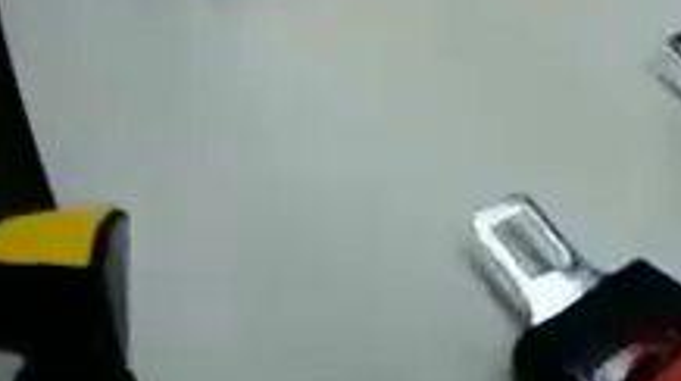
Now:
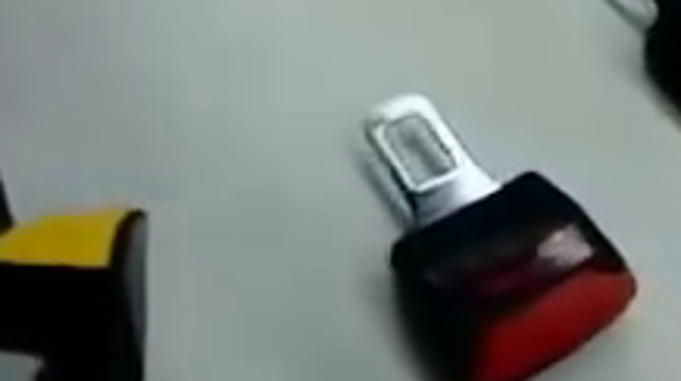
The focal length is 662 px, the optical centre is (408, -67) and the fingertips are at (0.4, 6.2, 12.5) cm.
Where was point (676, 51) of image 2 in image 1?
out of view
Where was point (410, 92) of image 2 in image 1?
[514, 195]
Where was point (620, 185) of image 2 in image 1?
out of view
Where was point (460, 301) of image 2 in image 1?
[582, 380]
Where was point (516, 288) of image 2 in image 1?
[632, 365]
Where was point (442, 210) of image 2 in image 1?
[558, 301]
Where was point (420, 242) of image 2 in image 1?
[542, 330]
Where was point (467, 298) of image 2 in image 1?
[587, 376]
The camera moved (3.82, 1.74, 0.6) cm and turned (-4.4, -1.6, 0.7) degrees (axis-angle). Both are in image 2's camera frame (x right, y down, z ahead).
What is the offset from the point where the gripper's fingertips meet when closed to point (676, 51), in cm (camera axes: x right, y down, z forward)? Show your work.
Same point in image 1: out of view, so can't triangulate
Depth ≈ 19.5 cm
Right of the camera ≈ 8.5 cm
Down from the camera ≈ 3.7 cm
Offset = (right, down, depth) - fingertips = (8.5, 3.7, 19.5) - (0.4, 6.2, 12.5) = (8.1, -2.5, 7.0) cm
Between the fingers? no
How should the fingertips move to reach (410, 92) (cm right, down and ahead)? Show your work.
Same point in image 1: (514, 195)
Lens distortion: large, but it has little effect on this depth
With the camera's turn undone = (514, 195) rotated by (4.4, 1.6, -0.7) degrees = (533, 138)
Shift in x = 533 - 410 = 123 px
Pixels from centre = 533 - 408 = 125 px
Depth = (focal length · move right - pixels from centre · move ahead) / shift = (662 · 3.82 - 125 · 0.6) / 123 = (2528.84 - 75) / 123 = 2453.84 / 123 = 19.9 cm
Right of the camera = (x - centre x) · depth / focal length = (410 - 408) · 19.9 / 662 = 0.1 cm
Down from the camera = (y - centre y) · depth / focal length = (92 - (-67)) · 19.9 / 662 = 4.8 cm
Offset = (right, down, depth) - fingertips = (0.1, 4.8, 19.9) - (0.4, 6.2, 12.5) = (-0.3, -1.4, 7.4) cm
Between the fingers? no
